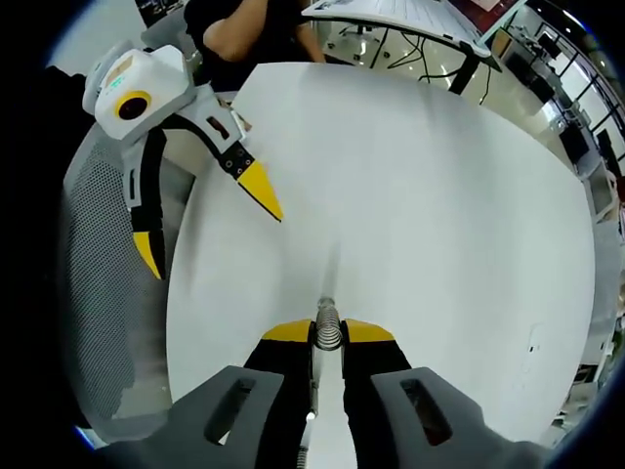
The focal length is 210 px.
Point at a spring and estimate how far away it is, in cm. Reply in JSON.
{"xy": [329, 327], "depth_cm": 10.7}
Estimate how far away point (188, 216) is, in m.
0.229
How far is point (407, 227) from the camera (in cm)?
22.4
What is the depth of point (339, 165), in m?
0.243
